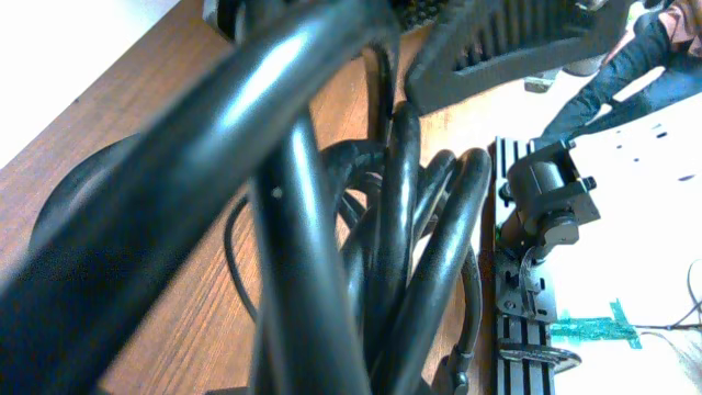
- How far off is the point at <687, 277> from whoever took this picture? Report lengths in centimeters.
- 129.2 centimeters
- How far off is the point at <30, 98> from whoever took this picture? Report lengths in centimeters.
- 56.6 centimeters
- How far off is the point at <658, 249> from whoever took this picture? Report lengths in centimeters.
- 136.1 centimeters
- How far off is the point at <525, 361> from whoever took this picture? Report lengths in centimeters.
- 38.1 centimeters
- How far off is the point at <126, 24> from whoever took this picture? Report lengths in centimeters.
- 71.9 centimeters
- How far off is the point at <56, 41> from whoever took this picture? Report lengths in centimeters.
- 58.9 centimeters
